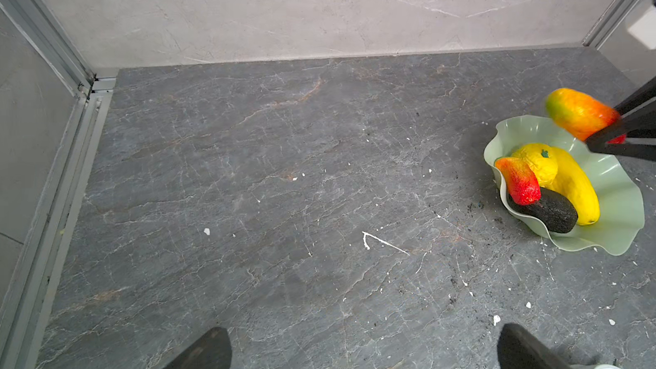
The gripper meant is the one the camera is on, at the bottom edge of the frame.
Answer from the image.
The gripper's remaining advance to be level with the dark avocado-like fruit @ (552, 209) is 26.6 cm.
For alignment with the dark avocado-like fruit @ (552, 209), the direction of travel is right.
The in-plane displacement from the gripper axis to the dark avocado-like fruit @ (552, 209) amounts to 26.1 cm right and 11.0 cm down.
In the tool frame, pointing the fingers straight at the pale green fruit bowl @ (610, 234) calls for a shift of 33.4 cm right and 13.5 cm down.
